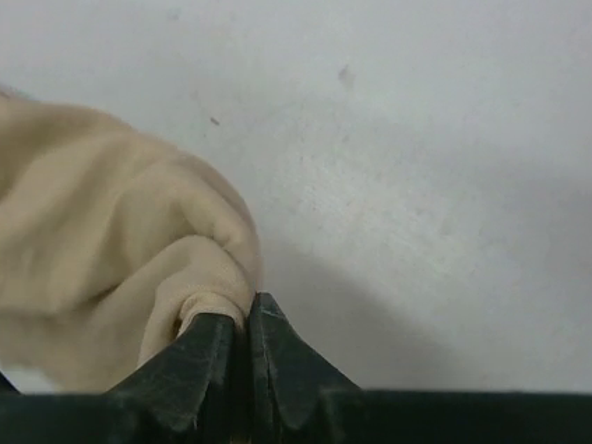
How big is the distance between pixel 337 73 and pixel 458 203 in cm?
15.6

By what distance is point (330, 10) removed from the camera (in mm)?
506

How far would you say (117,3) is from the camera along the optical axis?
1.895ft

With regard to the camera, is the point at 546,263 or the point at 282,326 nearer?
the point at 282,326

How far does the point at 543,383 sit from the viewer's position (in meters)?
0.41

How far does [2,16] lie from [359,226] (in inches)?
19.53

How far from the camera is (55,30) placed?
23.56 inches

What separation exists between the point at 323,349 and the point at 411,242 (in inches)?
4.54

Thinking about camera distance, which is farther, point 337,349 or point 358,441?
point 337,349

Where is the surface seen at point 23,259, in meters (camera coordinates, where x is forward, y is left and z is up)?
(0.213, 0.110, -0.015)

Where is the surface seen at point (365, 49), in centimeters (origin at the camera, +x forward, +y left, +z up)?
(49.1, -6.0, 15.1)

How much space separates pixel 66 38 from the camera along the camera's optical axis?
59.2cm

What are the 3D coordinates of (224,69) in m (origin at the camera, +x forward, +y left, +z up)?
(0.529, 0.070, 0.147)

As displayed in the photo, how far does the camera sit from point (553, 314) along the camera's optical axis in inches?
16.52

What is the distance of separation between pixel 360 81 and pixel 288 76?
68mm

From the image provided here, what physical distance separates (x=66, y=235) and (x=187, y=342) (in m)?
0.13

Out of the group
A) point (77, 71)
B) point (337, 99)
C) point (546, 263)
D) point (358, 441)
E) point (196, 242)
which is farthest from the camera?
point (77, 71)

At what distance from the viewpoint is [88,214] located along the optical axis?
0.20m

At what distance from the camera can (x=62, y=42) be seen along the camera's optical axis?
1.944 feet

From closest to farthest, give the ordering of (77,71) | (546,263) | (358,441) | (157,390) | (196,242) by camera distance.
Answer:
(358,441)
(157,390)
(196,242)
(546,263)
(77,71)

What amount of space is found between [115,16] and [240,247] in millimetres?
502

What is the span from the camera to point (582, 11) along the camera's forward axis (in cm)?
44.4

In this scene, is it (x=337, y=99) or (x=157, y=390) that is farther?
(x=337, y=99)
